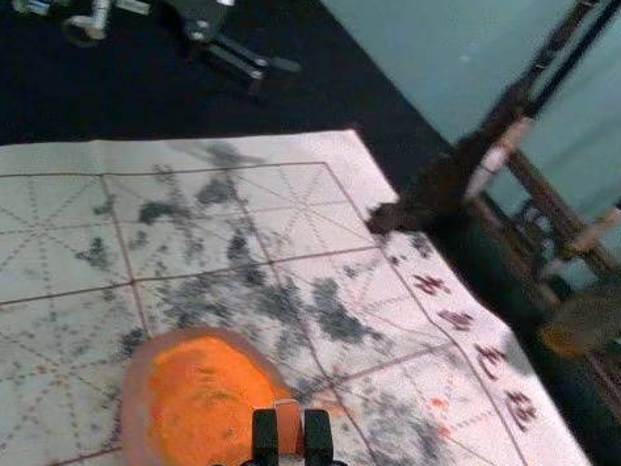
Looking through the camera, the spot at pixel (479, 156) is about 38 centimetres away.
The z-distance from the camera to the spot at pixel (436, 34) is 56 centimetres.
The estimated distance from the block seen at (289, 428) to the dish seen at (135, 431) is 13 centimetres.
From where the picture was taken, the block seen at (289, 428) is about 15 centimetres away.
The segment joining the spot at pixel (251, 247) and the spot at pixel (146, 113) has a length of 16 centimetres.
As far as I can tell, the dish seen at (135, 431) is 24 centimetres from the camera.
The scene depth at the spot at pixel (251, 247) is 37 centimetres.
